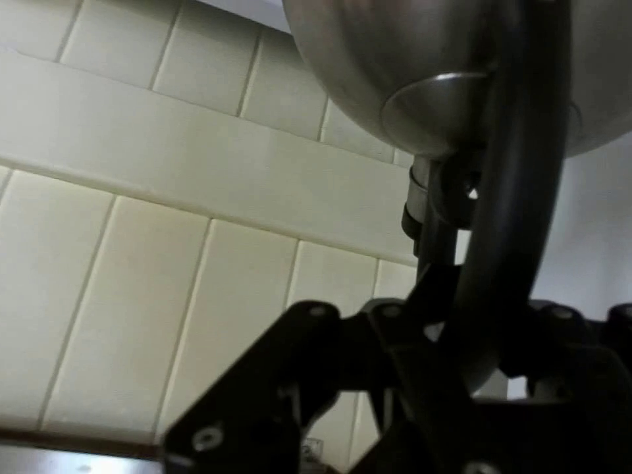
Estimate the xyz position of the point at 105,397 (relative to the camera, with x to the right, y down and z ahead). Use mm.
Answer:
(-166, 127, 397)

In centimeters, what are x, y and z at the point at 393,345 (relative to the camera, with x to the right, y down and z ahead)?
(1.8, 2.5, 10.9)

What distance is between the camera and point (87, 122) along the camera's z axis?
44.1cm

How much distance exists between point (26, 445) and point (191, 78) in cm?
33.6

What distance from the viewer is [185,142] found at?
456 millimetres

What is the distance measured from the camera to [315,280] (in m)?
0.453

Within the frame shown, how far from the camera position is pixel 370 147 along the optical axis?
50.3 cm

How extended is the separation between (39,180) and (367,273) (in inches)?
11.54

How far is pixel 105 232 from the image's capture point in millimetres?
425

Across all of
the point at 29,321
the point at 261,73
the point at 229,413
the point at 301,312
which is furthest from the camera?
the point at 261,73

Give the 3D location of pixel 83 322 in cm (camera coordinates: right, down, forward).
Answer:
(-18.6, 6.9, 40.6)

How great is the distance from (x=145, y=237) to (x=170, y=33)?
0.206m

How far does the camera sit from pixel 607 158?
1.262ft

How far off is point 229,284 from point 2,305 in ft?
0.561

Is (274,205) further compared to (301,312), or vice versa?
(274,205)

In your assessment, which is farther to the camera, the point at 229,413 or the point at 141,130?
the point at 141,130

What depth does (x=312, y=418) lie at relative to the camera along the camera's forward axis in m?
0.099

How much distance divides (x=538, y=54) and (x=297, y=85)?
42.1 centimetres

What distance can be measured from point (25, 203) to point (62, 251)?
50mm

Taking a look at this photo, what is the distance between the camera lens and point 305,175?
472mm

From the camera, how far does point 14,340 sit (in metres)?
0.394

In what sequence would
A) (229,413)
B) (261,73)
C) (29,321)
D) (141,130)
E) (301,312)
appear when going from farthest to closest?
1. (261,73)
2. (141,130)
3. (29,321)
4. (301,312)
5. (229,413)

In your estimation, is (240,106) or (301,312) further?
(240,106)
